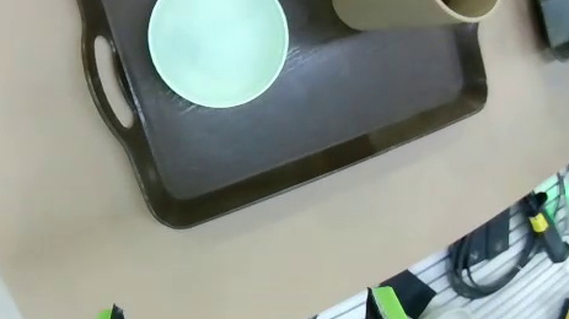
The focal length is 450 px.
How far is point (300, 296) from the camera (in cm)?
47.7
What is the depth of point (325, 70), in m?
0.443
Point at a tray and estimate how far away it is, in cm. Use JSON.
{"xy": [355, 93], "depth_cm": 45.6}
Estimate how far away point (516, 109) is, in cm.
54.5
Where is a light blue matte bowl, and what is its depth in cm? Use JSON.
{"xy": [219, 28], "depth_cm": 38.7}
